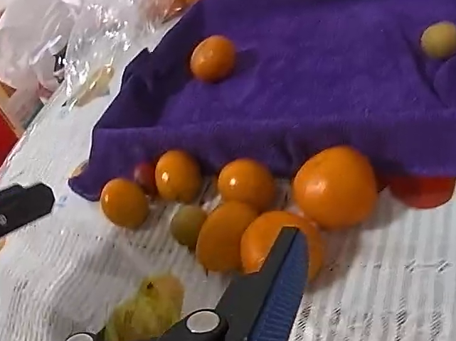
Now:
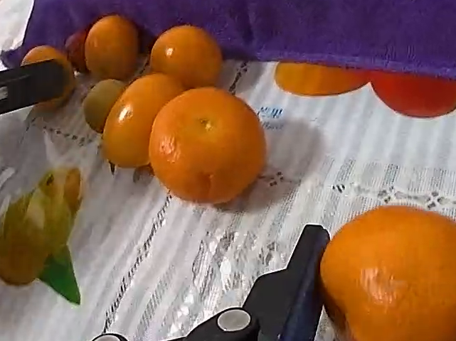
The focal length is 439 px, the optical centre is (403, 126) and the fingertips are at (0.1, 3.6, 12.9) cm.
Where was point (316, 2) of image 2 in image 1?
[338, 131]
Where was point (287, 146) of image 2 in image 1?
[336, 242]
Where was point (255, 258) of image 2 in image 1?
[328, 322]
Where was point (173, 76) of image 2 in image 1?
[246, 202]
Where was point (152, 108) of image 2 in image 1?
[237, 229]
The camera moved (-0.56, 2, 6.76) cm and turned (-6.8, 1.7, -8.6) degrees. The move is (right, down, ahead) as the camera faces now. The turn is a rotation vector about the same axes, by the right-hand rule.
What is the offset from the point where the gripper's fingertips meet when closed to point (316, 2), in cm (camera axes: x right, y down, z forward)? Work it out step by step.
Match in image 1: (338, 131)
Lens distortion: too large to triangulate
Depth by eye ≈ 16.6 cm
Right of the camera ≈ -3.5 cm
Down from the camera ≈ -4.9 cm
From the fingertips = (right, down, depth) - fingertips = (-3.5, -4.9, 16.6) - (0.1, 3.6, 12.9) = (-3.6, -8.5, 3.7) cm
Between the fingers? no
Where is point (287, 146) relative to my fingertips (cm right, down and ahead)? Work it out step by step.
Match in image 1: (336, 242)
Lens distortion: too large to triangulate
Depth by eye ≈ 15.9 cm
Right of the camera = (x - centre x) * depth / focal length = (287 - 403) * 15.9 / 439 = -4.2 cm
Down from the camera = (y - centre y) * depth / focal length = (146 - 126) * 15.9 / 439 = 0.7 cm
From the fingertips = (right, down, depth) - fingertips = (-4.2, 0.7, 15.9) - (0.1, 3.6, 12.9) = (-4.3, -2.9, 3.0) cm
Between the fingers? no
